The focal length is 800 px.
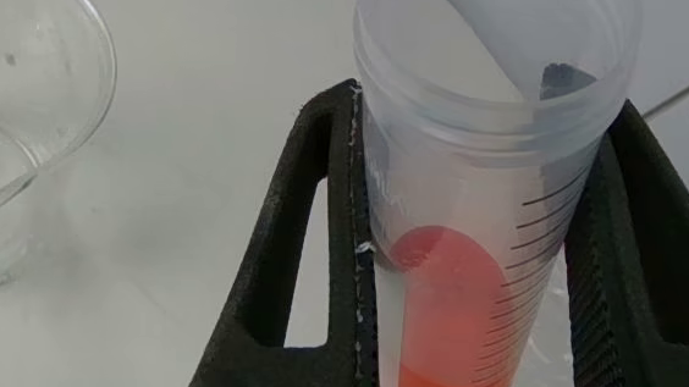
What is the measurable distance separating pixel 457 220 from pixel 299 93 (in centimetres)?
28.3

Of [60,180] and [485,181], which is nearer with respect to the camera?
[485,181]

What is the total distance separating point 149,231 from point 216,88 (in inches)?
2.98

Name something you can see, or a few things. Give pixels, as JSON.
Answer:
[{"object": "clear test tube", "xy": [463, 298]}]

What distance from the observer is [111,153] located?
1.083ft

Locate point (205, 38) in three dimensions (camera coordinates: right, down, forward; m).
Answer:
(-0.064, -0.072, 0.370)

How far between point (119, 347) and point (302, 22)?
7.15 inches

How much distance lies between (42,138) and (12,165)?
0.02 metres

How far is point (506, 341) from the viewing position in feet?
0.43

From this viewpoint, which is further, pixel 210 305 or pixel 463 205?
pixel 210 305

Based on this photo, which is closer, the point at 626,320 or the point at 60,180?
the point at 626,320

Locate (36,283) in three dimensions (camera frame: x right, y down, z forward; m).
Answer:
(-0.111, 0.032, 0.299)

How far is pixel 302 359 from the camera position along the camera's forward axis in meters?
0.08

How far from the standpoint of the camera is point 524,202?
3.97 inches

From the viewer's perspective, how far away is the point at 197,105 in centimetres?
35.5

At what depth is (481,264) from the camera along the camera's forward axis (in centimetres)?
11.1

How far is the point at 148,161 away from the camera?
33.6 centimetres

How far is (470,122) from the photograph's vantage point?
91 mm
